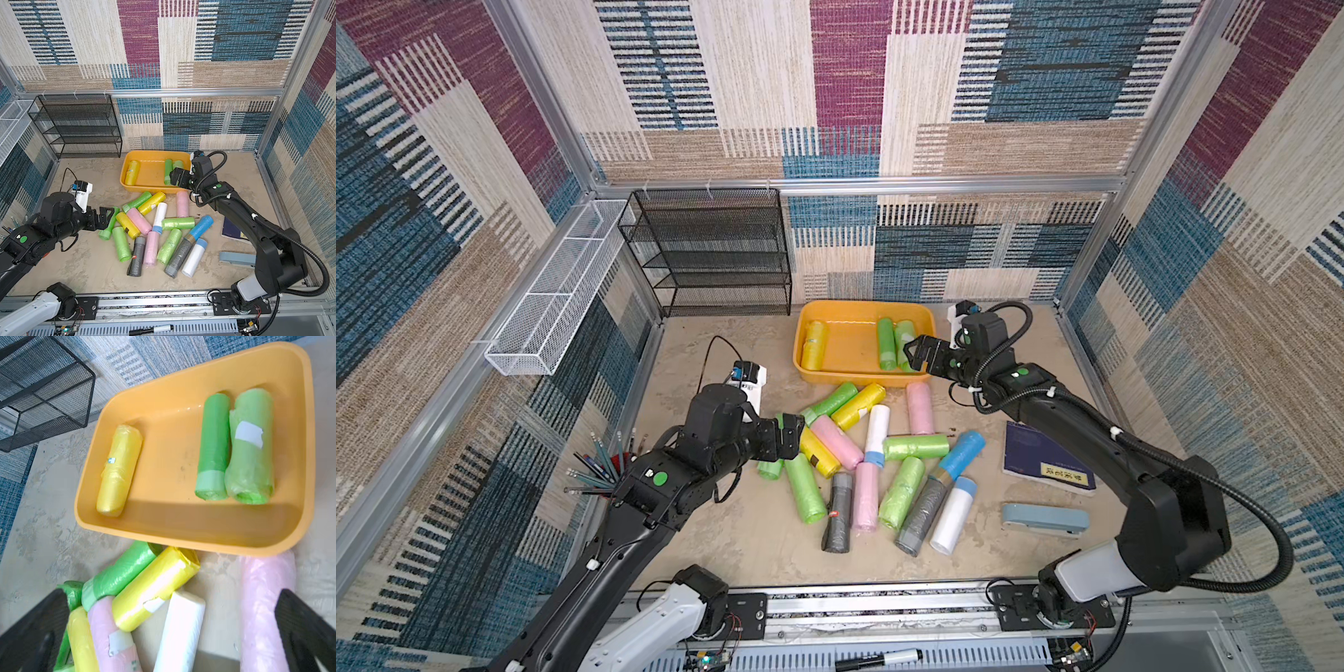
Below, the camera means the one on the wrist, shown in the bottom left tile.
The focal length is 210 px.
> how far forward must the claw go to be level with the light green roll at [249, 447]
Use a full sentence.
Projected onto the approach axis, the distance from the fingertips to the light green roll at [249, 447] comes to 18.9cm.
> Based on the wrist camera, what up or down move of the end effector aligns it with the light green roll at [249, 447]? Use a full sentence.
The TCP, moving up or down in the tool frame to center on the light green roll at [249, 447], needs to go 1.0cm up.
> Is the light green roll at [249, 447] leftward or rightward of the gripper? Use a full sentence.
In the photo, the light green roll at [249, 447] is found to the right of the gripper.
